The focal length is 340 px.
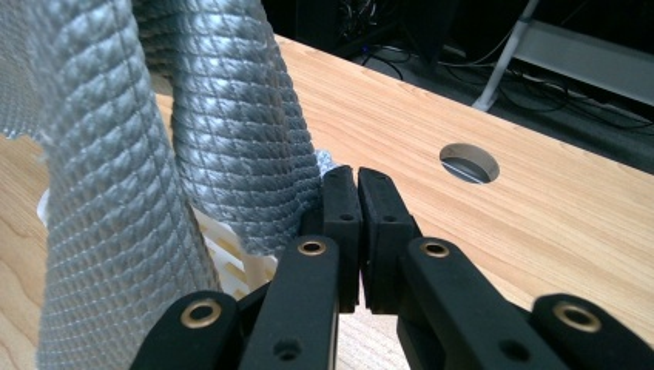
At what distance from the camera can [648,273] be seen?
8.60 inches

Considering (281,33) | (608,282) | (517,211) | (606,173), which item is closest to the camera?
(608,282)

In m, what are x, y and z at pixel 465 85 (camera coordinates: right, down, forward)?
(0.664, -0.478, 1.586)

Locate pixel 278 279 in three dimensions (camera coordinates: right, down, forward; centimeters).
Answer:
(-0.9, 1.8, 6.3)

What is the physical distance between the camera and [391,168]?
0.269 metres

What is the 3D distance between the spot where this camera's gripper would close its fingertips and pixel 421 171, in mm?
172

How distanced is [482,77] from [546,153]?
1555 millimetres

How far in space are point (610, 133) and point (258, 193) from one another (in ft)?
5.926

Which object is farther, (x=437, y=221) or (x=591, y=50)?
(x=591, y=50)

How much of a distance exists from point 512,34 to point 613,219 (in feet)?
4.089

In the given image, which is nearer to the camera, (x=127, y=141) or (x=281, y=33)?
(x=127, y=141)

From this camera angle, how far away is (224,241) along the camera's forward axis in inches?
7.68

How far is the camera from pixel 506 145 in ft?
0.983

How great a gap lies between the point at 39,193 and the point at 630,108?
6.540ft

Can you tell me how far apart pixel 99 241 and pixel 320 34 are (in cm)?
153.1

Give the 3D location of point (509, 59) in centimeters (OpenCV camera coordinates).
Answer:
(71.2, -49.0, 128.5)

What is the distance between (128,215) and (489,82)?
5.086ft

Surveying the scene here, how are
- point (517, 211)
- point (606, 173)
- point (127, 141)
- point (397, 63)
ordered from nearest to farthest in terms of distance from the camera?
1. point (127, 141)
2. point (517, 211)
3. point (606, 173)
4. point (397, 63)

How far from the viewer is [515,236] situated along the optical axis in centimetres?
23.1

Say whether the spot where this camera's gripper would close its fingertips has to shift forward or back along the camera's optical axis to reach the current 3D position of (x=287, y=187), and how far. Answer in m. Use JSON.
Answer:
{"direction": "back", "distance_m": 0.025}

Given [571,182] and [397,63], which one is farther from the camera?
[397,63]

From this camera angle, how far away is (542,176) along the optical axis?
0.903 ft

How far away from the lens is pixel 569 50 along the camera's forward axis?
1.182m

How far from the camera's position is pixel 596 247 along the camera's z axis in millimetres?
230

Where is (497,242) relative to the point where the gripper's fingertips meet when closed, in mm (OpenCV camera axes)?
(108, 31, 115)

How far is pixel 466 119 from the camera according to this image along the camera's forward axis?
32.3 centimetres

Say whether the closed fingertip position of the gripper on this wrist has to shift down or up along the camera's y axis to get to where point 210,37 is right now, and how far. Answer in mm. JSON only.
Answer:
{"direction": "up", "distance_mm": 38}
